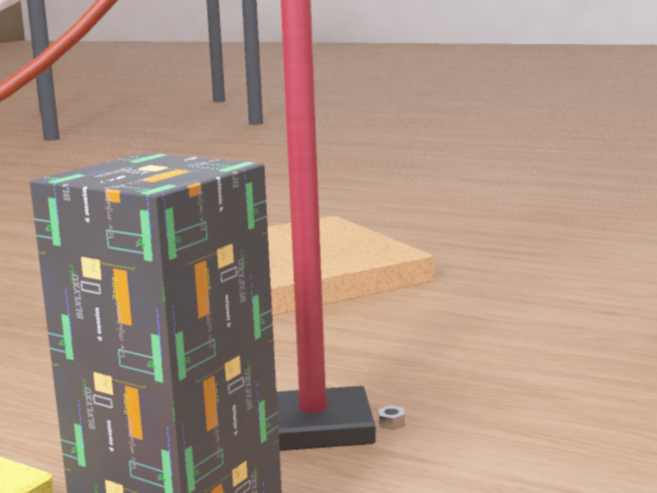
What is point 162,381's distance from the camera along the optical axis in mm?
406

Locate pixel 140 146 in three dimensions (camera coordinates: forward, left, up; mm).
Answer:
(1686, 323, 172)

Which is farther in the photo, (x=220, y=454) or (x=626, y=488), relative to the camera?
(x=626, y=488)

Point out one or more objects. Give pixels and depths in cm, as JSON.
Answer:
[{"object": "nut", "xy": [391, 418], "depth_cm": 61.5}]

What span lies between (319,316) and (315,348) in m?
0.020

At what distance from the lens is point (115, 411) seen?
1.399ft

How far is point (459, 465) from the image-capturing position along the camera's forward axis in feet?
1.872

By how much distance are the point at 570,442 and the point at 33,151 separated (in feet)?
4.238

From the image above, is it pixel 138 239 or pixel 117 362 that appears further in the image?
pixel 117 362

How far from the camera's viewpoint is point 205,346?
41.9 centimetres

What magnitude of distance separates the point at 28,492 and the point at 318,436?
0.174m

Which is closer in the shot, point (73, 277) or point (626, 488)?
point (73, 277)

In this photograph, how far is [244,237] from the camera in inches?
17.06

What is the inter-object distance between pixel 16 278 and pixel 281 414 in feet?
1.486

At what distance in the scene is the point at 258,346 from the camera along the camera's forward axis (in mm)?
452

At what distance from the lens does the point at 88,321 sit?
42.2 cm

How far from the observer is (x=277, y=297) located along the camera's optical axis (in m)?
0.829

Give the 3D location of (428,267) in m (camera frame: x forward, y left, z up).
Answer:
(0.899, -0.092, -0.019)
